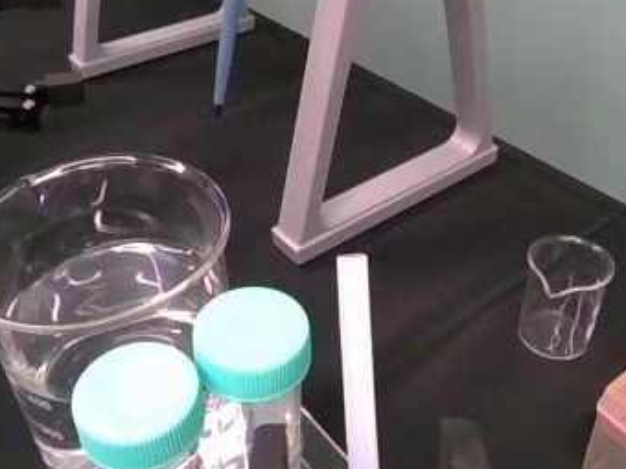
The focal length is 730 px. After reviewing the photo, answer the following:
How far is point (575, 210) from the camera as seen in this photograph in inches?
17.43

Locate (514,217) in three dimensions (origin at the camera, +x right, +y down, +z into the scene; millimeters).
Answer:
(123, -10, 440)

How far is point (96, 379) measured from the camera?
19.9 cm

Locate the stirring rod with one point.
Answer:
[356, 411]

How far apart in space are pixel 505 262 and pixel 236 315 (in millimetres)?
236

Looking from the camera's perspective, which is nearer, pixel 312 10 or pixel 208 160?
pixel 208 160

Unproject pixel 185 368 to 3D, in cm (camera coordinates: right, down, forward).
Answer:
(-3.5, 3.7, 20.0)

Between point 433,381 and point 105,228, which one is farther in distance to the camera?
point 433,381

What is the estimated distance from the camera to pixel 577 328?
13.50 inches

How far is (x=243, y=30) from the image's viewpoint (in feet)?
2.121

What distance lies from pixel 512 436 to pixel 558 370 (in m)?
0.047

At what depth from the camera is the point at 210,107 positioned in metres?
0.546

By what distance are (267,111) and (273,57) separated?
3.40 inches

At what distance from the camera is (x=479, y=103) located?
445 mm

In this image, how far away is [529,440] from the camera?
32.4 centimetres

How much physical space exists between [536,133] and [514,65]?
83 millimetres

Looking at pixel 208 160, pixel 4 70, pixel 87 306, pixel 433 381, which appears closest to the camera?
pixel 87 306

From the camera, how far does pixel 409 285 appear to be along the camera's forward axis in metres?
0.399
